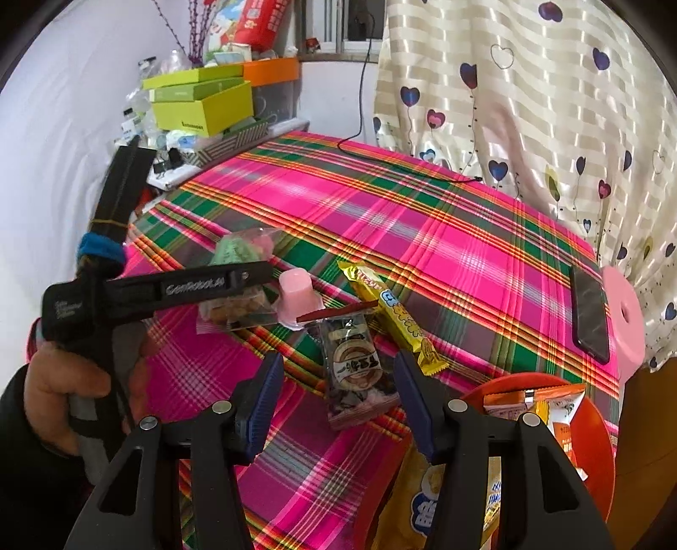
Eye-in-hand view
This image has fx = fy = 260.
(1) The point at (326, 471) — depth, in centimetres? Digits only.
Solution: 14.9
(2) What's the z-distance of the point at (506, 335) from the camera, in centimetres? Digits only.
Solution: 22.1
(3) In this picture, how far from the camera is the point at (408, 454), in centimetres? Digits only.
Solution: 11.1
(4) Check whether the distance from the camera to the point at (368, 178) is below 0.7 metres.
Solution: yes
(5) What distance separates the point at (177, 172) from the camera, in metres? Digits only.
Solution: 0.456
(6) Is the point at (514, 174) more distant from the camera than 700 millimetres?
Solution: no
